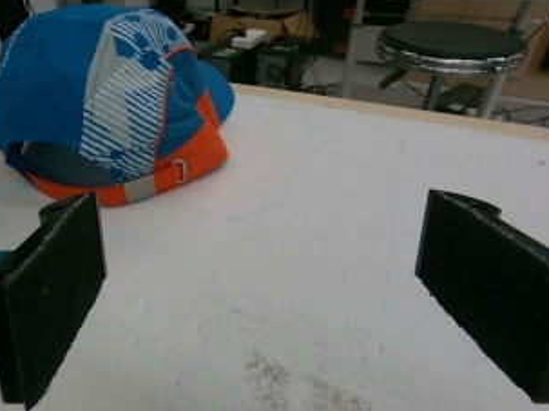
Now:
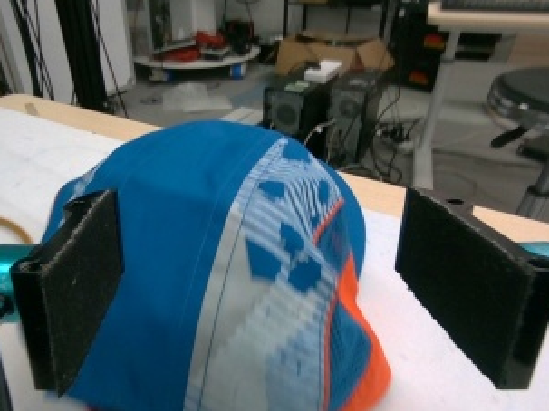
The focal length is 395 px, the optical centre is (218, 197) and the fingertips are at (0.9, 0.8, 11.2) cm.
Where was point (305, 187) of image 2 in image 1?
[156, 27]
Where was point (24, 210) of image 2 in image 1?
out of view
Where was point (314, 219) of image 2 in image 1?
[165, 47]
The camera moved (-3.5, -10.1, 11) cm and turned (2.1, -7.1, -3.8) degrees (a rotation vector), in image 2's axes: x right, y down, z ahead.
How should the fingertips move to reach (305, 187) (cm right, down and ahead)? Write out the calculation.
Match in image 1: (156, 27)
Lens distortion: small
Corrected for the turn = (156, 27) rotated by (-2.1, 7.1, 3.8) degrees = (217, 43)
Parallax in y = 43 − 187 = -144 px
Pixels from centre = 43 − 197 = -154 px
Depth = (focal length × move down − pixels from centre × move ahead) / parallax = (395 × (-10.1) − (-154) × 11) / (-144) = (-3989.5 − (-1694)) / (-144) = -2295.5 / (-144) = 15.9 cm
Right of the camera = (x − centre x) × depth / focal length = (305 − 218) × 15.9 / 395 = 3.5 cm
Down from the camera = (y − centre y) × depth / focal length = (187 − 197) × 15.9 / 395 = -0.4 cm
From the fingertips = (right, down, depth) − fingertips = (3.5, -0.4, 15.9) − (0.9, 0.8, 11.2) = (2.6, -1.2, 4.7) cm
Between the fingers? no
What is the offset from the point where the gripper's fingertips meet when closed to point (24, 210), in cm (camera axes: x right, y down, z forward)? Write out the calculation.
Match in image 1: out of view, so can't triangulate
Depth ≈ 31.9 cm
Right of the camera = (x − centre x) × depth / focal length = (24 − 218) × 31.9 / 395 = -15.7 cm
Down from the camera = (y − centre y) × depth / focal length = (210 − 197) × 31.9 / 395 = 1.0 cm
From the fingertips = (right, down, depth) − fingertips = (-15.7, 1.0, 31.9) − (0.9, 0.8, 11.2) = (-16.6, 0.2, 20.7) cm
Between the fingers? no
